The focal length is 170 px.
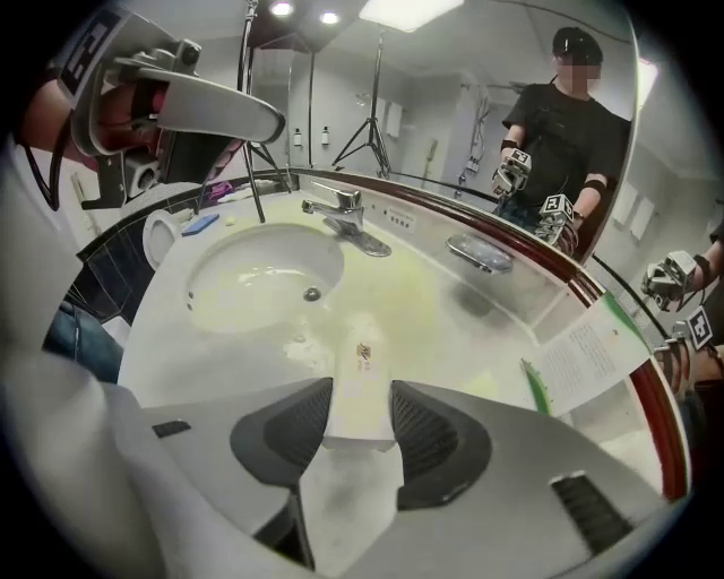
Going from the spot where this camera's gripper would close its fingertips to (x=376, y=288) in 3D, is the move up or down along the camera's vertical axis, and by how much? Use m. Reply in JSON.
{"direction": "up", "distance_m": 0.061}

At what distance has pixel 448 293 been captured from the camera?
0.288 meters

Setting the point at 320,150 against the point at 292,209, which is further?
the point at 320,150

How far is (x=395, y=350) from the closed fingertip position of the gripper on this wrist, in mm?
101

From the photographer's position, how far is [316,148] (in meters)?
1.183

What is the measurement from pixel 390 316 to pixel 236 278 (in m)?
0.429

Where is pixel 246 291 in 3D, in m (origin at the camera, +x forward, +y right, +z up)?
(0.401, -0.321, 0.006)

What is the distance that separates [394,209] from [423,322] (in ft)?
1.022

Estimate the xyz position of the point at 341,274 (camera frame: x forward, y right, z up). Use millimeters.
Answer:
(312, -46, 36)

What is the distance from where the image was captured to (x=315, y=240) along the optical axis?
1.499ft

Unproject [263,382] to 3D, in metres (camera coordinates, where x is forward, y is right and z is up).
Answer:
(0.148, -0.106, -0.092)

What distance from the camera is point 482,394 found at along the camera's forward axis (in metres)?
0.155

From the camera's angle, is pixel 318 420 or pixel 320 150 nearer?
pixel 318 420

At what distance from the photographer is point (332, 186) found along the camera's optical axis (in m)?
0.608

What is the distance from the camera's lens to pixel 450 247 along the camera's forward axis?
0.787ft

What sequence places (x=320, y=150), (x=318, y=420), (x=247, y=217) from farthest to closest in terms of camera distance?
(x=320, y=150)
(x=247, y=217)
(x=318, y=420)

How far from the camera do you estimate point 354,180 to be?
0.489 m

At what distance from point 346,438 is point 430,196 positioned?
402 mm

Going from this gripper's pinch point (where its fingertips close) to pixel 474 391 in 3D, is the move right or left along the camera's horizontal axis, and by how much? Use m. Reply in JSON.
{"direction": "right", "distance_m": 0.130}

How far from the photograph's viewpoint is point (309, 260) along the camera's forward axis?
1.618 feet

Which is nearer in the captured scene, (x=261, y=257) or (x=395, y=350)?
(x=395, y=350)

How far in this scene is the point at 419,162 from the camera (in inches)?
62.55

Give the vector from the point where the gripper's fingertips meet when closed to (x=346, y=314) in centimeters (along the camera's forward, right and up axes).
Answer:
(12.5, -2.0, 2.3)

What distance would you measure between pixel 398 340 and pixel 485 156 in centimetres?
258.3

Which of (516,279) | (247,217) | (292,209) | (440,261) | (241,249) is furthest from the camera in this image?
(292,209)

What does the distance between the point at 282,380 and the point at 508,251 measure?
1.198 feet

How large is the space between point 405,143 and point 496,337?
2.263 metres
